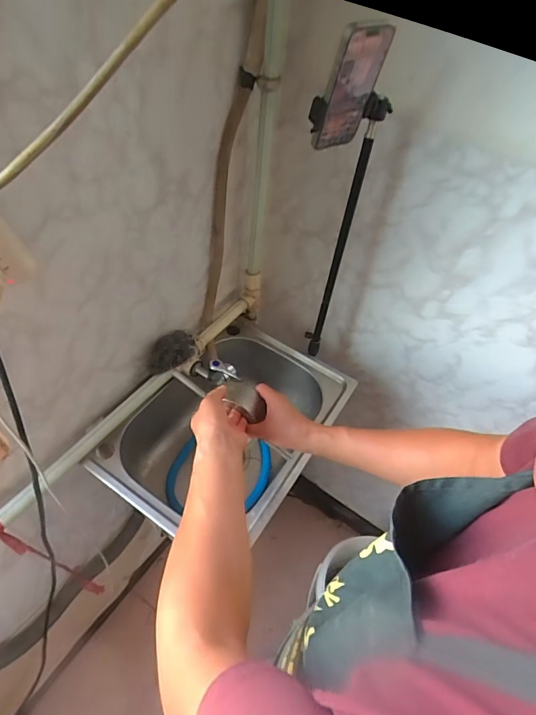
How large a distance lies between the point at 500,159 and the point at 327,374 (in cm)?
47.6

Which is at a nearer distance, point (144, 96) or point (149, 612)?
point (144, 96)

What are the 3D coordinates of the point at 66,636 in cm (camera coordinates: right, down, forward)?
(-57.2, 79.2, 117.6)

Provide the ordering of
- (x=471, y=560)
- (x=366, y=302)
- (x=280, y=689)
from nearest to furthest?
(x=280, y=689), (x=471, y=560), (x=366, y=302)

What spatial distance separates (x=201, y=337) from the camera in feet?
2.75

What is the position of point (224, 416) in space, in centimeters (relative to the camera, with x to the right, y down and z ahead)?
(-5.7, 7.8, 54.5)

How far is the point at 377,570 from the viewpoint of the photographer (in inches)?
15.10

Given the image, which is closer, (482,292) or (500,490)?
(500,490)

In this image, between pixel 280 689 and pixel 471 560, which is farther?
pixel 471 560

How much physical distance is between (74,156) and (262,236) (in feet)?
1.60

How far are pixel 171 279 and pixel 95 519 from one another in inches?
23.67

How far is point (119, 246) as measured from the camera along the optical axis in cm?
59.0

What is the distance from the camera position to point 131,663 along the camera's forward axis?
120.7 centimetres

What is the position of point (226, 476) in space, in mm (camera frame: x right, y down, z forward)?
(-49, 141, 493)

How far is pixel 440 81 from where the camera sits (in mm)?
586

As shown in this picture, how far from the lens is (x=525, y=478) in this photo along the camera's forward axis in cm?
31.2

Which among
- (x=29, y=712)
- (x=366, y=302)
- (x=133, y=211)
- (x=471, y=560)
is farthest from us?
(x=29, y=712)

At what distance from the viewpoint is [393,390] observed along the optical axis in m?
1.01

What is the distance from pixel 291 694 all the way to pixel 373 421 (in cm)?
88.9

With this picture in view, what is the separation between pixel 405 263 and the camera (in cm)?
77.7

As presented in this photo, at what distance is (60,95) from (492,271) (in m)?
0.66

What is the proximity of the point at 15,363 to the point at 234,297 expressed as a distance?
19.19 inches

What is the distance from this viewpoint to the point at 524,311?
71.1 cm
